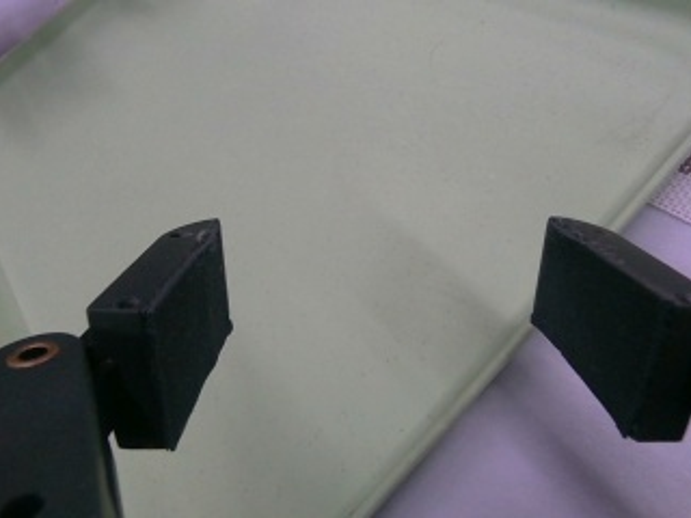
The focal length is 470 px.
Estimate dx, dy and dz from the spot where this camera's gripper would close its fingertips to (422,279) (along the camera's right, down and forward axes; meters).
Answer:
(0.015, -0.002, 0.036)

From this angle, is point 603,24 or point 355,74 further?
point 355,74

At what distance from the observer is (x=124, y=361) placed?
0.07 meters

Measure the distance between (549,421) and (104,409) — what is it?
0.343ft

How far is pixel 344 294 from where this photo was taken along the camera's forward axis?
0.510 ft

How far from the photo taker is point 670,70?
0.15 metres

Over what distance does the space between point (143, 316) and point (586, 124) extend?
0.15m

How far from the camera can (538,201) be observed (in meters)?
0.15

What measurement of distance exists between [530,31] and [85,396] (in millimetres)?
194

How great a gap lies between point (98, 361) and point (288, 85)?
0.18 metres

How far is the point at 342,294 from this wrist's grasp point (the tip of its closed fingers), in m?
0.04

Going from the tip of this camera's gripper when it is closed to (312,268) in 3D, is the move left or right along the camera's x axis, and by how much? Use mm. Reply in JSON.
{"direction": "left", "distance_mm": 21}

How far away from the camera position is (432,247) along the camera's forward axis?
15.3 cm

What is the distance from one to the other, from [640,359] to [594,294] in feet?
0.05

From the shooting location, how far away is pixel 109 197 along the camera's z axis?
0.23 meters

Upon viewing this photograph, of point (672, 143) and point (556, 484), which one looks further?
point (672, 143)

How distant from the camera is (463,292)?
0.14 meters

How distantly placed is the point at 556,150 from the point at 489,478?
104 mm

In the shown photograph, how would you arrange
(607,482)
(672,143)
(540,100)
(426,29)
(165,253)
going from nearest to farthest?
1. (165,253)
2. (607,482)
3. (672,143)
4. (540,100)
5. (426,29)

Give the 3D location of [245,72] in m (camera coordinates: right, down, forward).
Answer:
(-0.050, -0.094, 0.235)

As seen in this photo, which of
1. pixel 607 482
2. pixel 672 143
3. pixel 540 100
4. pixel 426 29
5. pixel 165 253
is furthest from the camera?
pixel 426 29

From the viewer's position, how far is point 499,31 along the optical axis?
18.8 cm

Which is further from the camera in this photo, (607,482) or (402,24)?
(402,24)

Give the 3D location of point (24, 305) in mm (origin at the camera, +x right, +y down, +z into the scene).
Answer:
(-144, 21, 210)

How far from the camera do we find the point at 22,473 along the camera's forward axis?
0.05 meters

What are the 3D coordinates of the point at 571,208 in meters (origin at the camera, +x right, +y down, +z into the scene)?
(0.069, -0.015, 0.142)

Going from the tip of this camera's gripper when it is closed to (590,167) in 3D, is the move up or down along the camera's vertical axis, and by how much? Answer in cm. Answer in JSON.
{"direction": "up", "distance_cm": 3.7}
